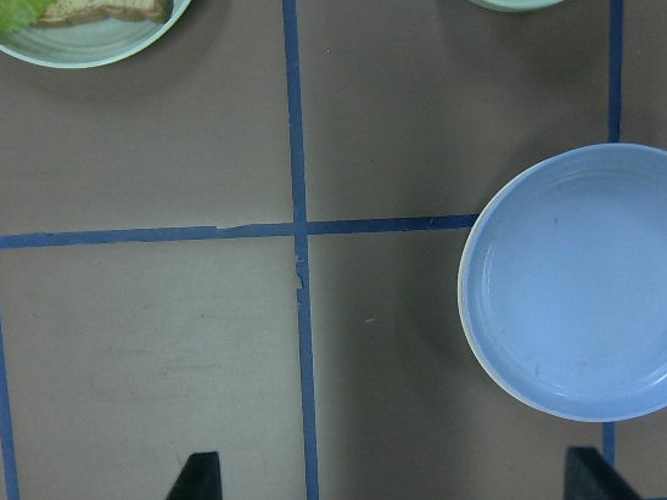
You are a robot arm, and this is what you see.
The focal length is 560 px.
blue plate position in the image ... x=598, y=282
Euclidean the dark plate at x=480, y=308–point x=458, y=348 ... Dark plate not visible
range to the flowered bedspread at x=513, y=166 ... Not in the image
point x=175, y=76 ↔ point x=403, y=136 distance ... 7 inches
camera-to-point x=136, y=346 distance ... 18 inches
